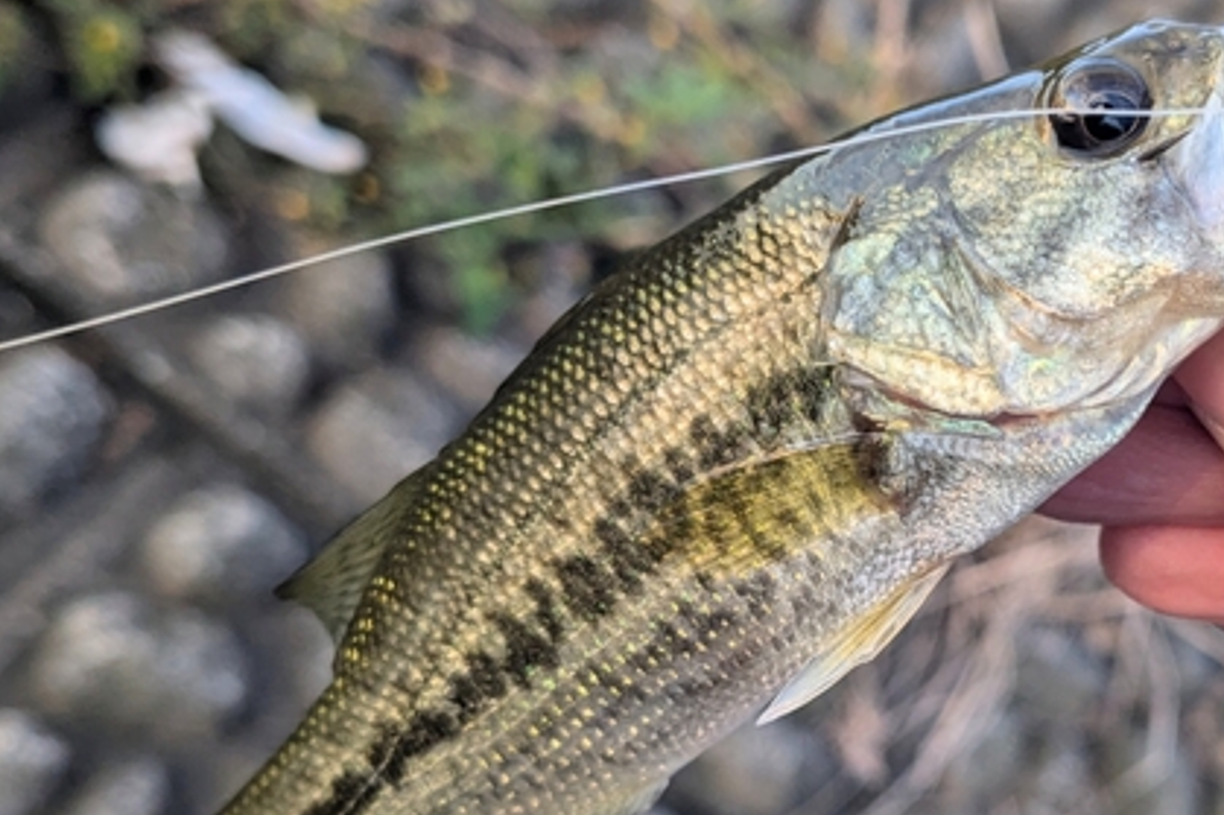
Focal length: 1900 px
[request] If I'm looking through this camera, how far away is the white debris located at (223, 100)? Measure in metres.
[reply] 0.635m
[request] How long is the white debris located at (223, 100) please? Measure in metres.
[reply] 0.085m
